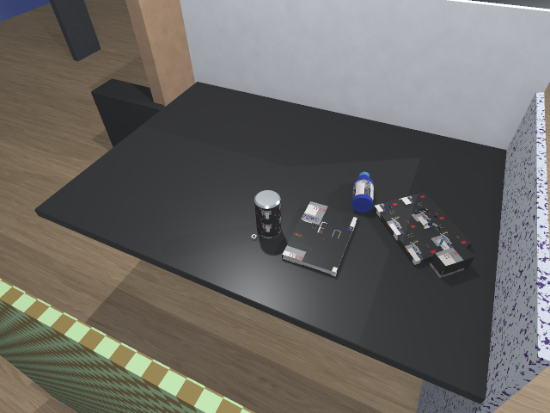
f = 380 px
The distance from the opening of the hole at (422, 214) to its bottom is 0.2in.
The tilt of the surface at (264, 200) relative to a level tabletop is 1°.
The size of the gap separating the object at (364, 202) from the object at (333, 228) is 0.9in.
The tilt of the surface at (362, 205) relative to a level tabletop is 90°.
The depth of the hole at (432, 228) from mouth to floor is 0.3in.
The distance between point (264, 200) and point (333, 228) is 8.1in.
